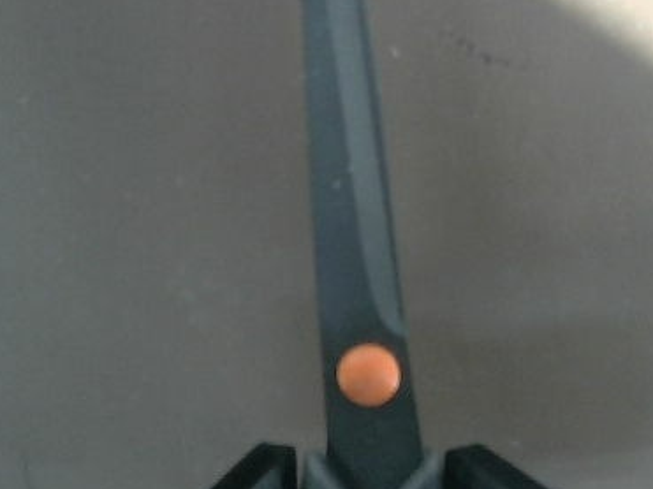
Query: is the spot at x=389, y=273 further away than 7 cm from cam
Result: yes
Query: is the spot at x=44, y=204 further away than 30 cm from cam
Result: no
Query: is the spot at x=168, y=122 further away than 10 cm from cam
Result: yes
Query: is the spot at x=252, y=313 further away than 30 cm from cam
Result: no
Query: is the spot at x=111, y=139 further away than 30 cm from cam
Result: no
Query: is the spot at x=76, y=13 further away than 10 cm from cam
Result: yes
